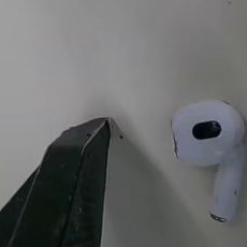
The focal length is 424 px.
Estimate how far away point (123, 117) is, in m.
0.10
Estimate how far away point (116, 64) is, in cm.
10.2
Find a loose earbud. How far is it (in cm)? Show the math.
Pixel: (206, 134)
Endpoints: (185, 162), (245, 159)
Apparent span = sqrt((245 - 185)^2 + (162 - 159)^2) = 60 px
Actual span: about 1.4 cm
Distance from the camera = focal length * actual span / apparent span = 424 * 1.4 / 60 = 9.9 cm
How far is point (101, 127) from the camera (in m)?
0.10
